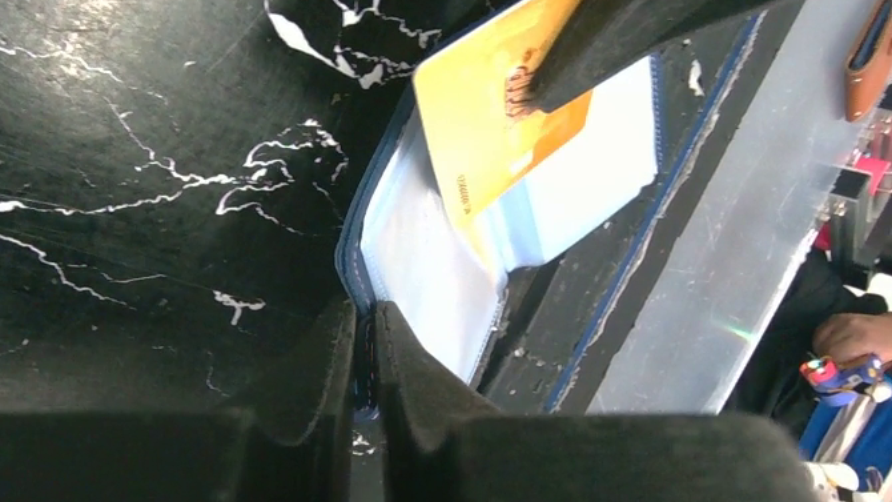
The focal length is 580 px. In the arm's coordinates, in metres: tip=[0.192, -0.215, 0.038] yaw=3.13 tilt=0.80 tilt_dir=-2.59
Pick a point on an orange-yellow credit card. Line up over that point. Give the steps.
Orange-yellow credit card: pixel (490, 139)
Going straight down, the gripper lands at: (311, 274)
Offset right in the image ≈ 0.034 m
Offset up in the image ≈ 0.041 m
Image right, in the arm's axes = (cos(yaw), sin(yaw)) = (cos(3.13), sin(3.13)) = (-1.000, 0.012)
Image up, in the arm's axes = (-sin(yaw), cos(yaw)) = (-0.012, -1.000)
Move = offset right × image right + offset up × image up = 0.034 × (-1.000, 0.012) + 0.041 × (-0.012, -1.000) = (-0.034, -0.041) m
New position = tip + move = (0.192, -0.215) + (-0.034, -0.041) = (0.158, -0.256) m
Length of the move = √((-0.034)² + (-0.041)²) = 0.053 m
Already lined up (within 0.02 m)? 0.053 ≥ 0.02, so no
